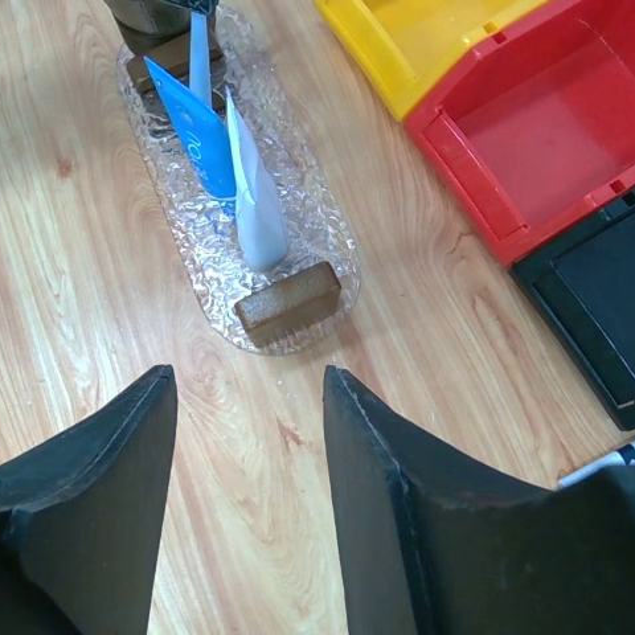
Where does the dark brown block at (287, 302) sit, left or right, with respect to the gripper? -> right
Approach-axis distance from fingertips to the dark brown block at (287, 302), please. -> 12.5 cm
